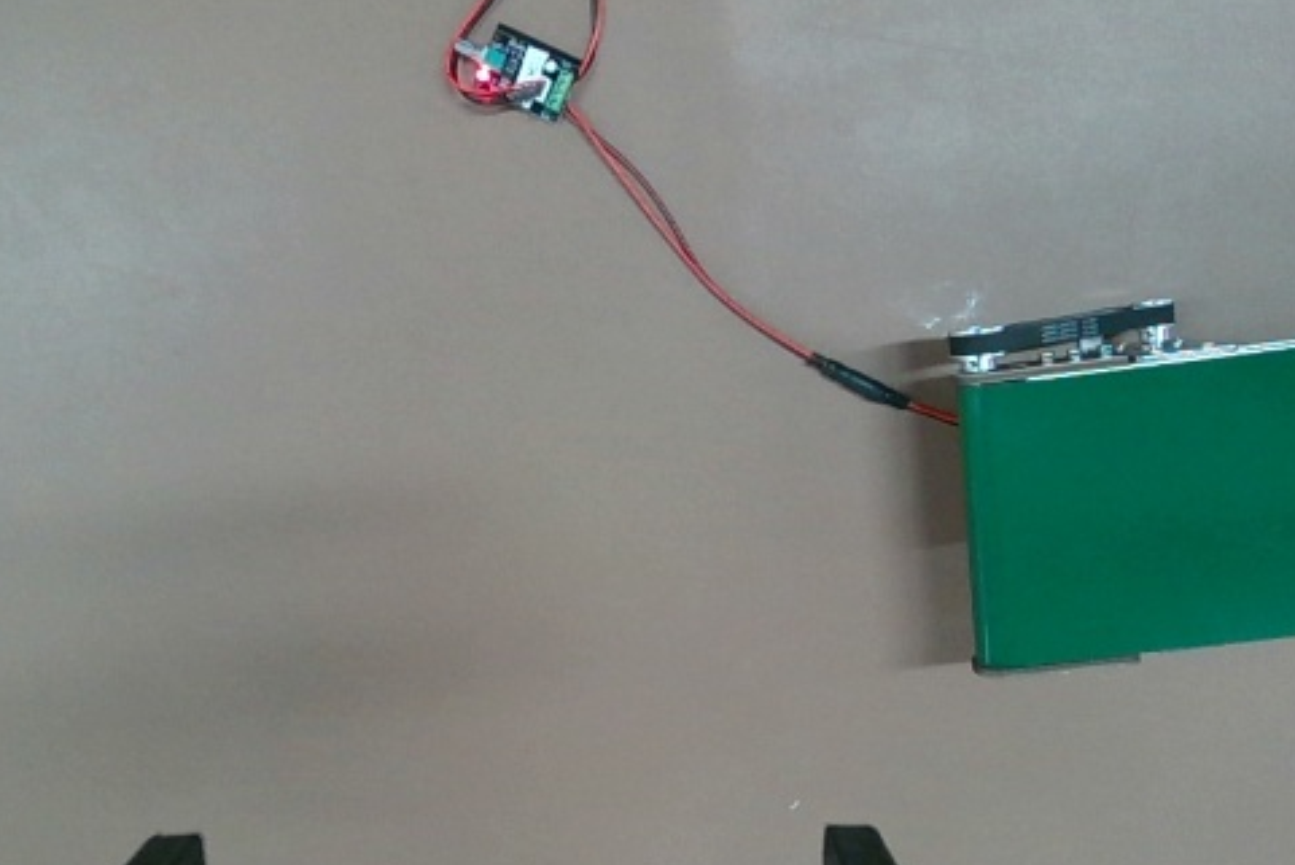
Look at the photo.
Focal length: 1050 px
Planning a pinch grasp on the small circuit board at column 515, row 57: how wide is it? 35 mm.
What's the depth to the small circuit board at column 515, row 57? 546 mm.
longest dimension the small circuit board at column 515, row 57 51 mm.
